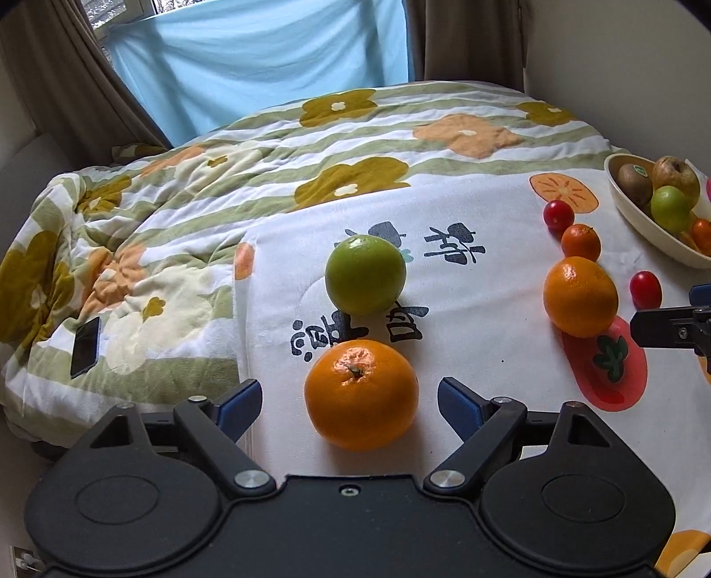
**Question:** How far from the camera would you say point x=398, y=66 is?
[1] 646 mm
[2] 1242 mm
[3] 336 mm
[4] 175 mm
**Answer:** 2

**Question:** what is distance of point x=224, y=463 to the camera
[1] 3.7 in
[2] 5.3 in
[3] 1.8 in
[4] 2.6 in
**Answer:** 4

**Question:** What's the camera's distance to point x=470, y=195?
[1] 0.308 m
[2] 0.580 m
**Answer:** 1

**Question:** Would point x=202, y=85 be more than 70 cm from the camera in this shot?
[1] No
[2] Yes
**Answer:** 2

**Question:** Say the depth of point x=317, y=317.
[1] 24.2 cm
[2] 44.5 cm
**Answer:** 1

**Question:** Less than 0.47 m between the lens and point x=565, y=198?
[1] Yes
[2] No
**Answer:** 1

